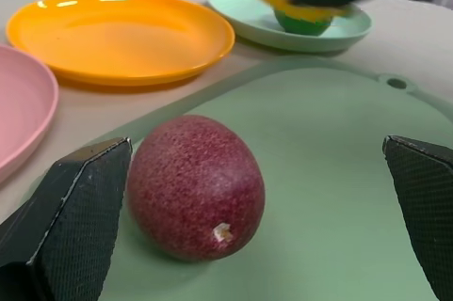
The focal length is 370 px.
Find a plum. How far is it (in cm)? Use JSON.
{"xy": [194, 187], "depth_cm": 14.0}
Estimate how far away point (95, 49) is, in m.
0.332
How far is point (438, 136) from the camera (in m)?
0.275
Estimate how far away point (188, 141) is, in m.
0.150
